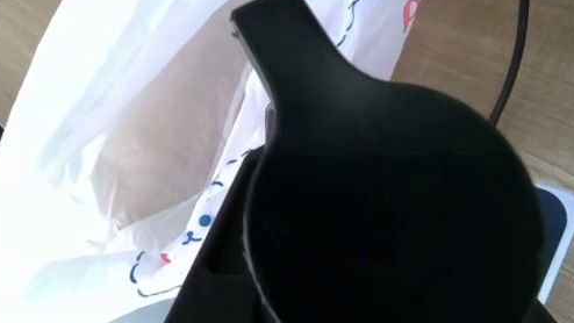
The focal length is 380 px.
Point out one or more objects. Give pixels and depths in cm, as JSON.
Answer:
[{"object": "bag", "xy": [126, 169], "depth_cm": 30.8}, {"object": "scanner", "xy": [560, 231], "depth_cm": 13.7}]

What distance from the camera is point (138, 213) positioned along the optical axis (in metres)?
0.299

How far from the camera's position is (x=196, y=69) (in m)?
0.314

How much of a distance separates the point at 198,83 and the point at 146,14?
8.5cm

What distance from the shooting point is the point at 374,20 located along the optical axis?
0.597 feet

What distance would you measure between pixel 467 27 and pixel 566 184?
110mm

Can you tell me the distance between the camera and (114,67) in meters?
0.240

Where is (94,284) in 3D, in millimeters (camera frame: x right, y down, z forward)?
(-97, 62, 187)

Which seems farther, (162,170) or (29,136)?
(162,170)

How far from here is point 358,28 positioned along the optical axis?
0.179m

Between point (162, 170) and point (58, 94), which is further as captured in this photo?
point (162, 170)

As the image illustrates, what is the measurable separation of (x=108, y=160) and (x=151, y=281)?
16.1cm

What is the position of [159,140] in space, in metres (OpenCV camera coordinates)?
(-0.105, -0.018, 0.312)

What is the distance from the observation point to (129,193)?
11.94 inches

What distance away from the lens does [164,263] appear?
183 millimetres

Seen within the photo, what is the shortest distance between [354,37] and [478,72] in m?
0.090

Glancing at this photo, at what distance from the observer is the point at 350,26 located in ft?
0.587

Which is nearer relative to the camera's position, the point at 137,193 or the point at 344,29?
the point at 344,29
